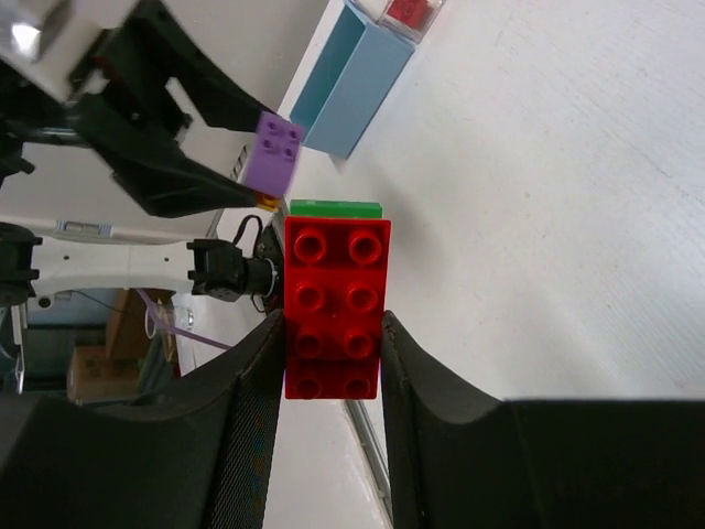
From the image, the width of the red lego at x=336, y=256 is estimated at 3 centimetres.
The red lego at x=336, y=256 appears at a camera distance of 13 centimetres.
